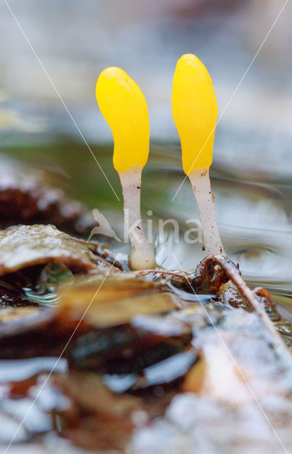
Width across the yellow club-shaped cap located at 194,112, please.
approximately 6 millimetres
From the image, estimate how long the yellow club-shaped cap located at 194,112 really is.
approximately 16 millimetres
The white stalk located at 135,221 length?
approximately 16 millimetres
How much length does the bog beacon mushroom located at 128,152 have?
approximately 29 millimetres
